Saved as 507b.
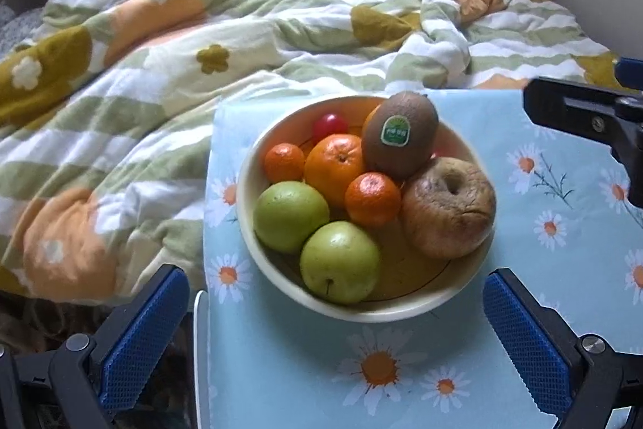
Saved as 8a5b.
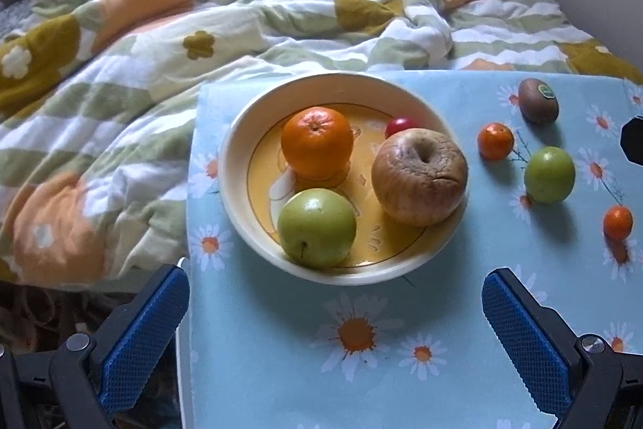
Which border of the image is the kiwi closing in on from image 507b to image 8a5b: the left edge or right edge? right edge
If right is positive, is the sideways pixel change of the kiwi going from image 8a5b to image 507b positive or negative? negative
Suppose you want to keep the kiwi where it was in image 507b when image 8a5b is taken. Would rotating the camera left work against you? yes
